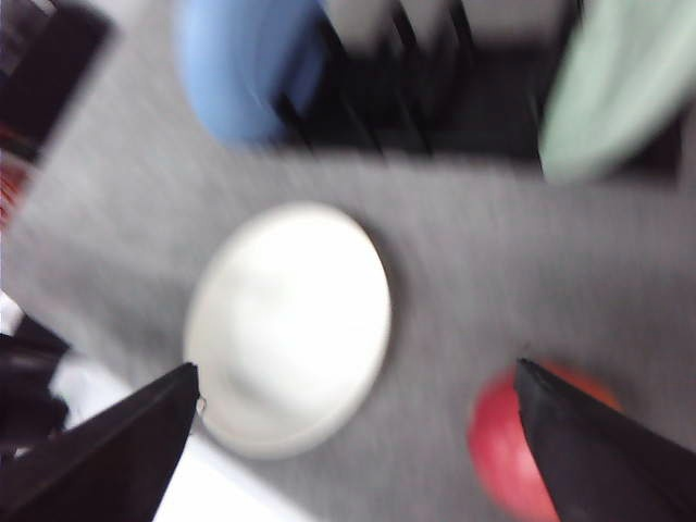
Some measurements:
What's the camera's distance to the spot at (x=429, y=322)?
36 cm
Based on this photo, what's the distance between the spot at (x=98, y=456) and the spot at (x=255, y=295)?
37 cm
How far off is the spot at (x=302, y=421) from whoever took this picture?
37 cm
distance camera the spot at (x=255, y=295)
44 cm
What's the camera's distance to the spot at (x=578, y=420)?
9 cm
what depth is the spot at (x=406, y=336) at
36 cm
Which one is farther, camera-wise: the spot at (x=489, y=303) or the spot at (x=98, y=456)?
the spot at (x=489, y=303)
